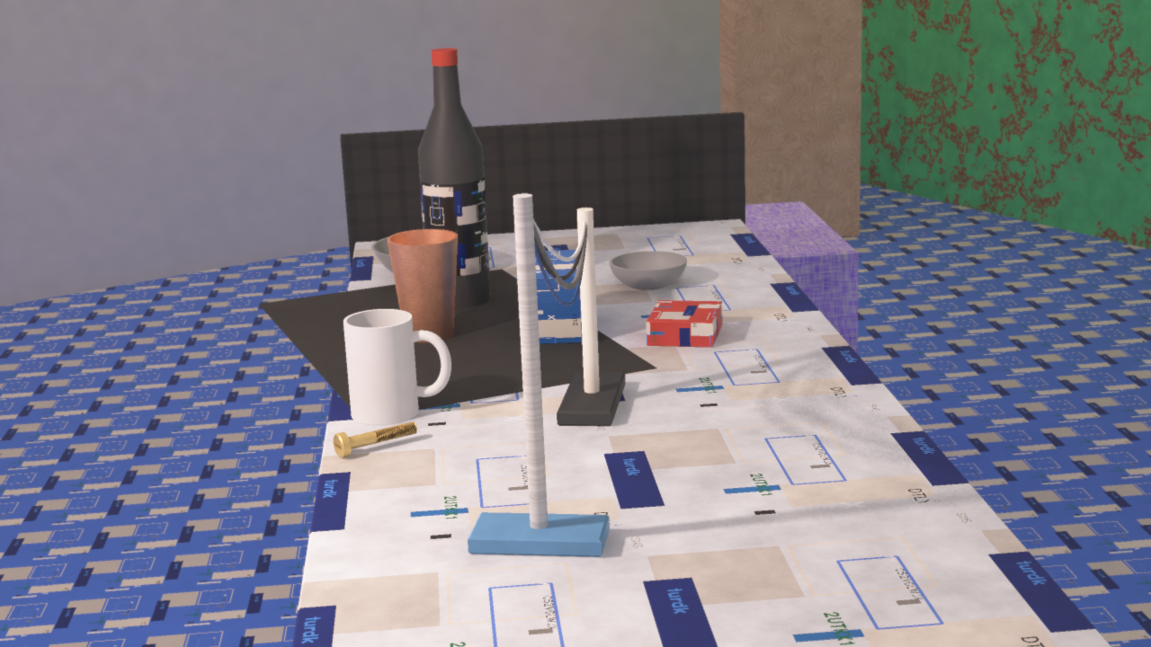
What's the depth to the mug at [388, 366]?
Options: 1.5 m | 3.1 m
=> 1.5 m
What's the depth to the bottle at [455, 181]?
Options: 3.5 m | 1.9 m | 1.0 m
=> 1.9 m
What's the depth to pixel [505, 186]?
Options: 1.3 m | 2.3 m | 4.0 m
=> 2.3 m
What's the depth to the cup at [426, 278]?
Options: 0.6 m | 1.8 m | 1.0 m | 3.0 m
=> 1.8 m
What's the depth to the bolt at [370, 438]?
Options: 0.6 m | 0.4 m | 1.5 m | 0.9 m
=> 1.5 m
